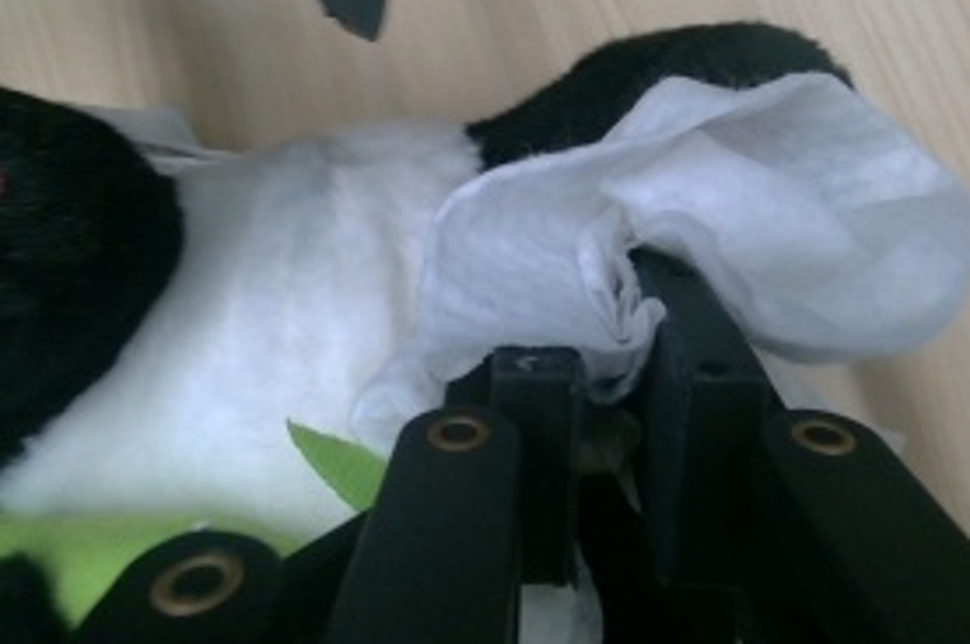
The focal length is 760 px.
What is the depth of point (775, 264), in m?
0.093
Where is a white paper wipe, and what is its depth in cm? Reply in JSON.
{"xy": [768, 180], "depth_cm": 9.0}
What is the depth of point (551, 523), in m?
0.077
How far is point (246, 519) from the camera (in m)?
0.092
